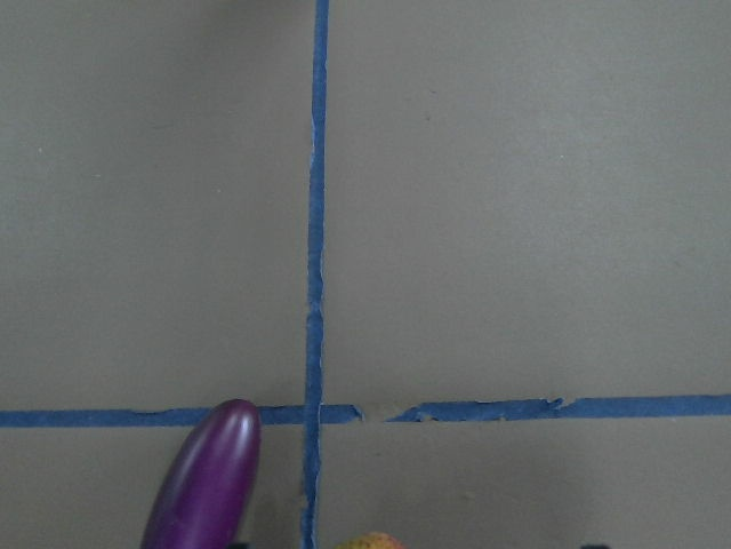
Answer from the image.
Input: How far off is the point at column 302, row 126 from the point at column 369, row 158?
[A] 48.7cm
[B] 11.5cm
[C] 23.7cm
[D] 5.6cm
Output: [D] 5.6cm
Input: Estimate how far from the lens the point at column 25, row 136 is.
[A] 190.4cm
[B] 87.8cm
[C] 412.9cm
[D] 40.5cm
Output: [D] 40.5cm
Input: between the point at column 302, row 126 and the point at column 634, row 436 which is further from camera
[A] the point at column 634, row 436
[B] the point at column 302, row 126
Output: [B] the point at column 302, row 126
